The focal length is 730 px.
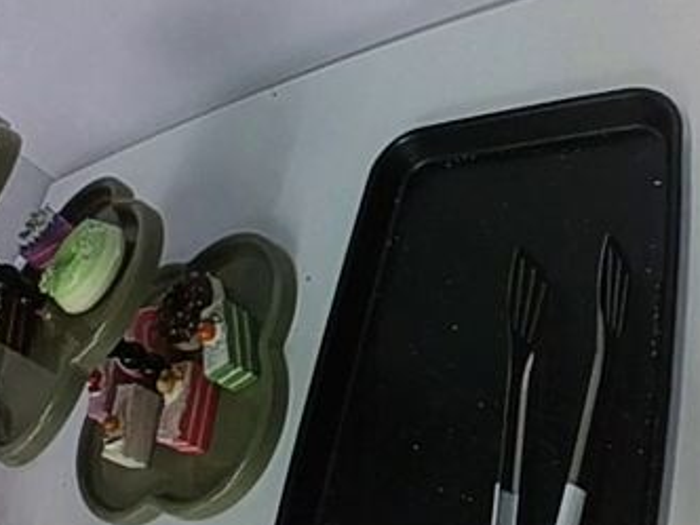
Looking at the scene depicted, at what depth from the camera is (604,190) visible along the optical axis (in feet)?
1.480

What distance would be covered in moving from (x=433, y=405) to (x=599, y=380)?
110 mm

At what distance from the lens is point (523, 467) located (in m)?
0.391

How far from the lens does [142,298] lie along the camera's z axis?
453 mm

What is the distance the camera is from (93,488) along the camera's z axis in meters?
0.608

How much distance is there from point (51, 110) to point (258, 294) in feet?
1.680

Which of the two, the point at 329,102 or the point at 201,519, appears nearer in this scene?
the point at 201,519

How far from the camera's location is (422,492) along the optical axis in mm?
422

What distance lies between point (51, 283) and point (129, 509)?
202 millimetres

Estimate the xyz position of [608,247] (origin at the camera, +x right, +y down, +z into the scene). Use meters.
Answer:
(0.144, -0.009, 0.388)

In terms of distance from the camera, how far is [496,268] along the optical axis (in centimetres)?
47.4

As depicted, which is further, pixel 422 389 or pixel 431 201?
pixel 431 201

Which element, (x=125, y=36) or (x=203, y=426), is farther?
(x=125, y=36)

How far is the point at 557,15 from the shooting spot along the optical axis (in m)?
0.562

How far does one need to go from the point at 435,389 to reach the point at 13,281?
0.313 meters

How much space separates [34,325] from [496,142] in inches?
15.08

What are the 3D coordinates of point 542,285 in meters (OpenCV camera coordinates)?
(0.120, 0.014, 0.439)

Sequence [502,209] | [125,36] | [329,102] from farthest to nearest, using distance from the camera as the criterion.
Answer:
[125,36]
[329,102]
[502,209]

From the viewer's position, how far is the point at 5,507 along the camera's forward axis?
2.341 ft

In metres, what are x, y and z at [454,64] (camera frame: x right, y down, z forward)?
(0.088, -0.172, 0.607)

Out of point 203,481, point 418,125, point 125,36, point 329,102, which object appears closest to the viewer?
point 203,481

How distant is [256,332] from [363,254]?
0.382 feet

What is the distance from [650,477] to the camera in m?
0.322
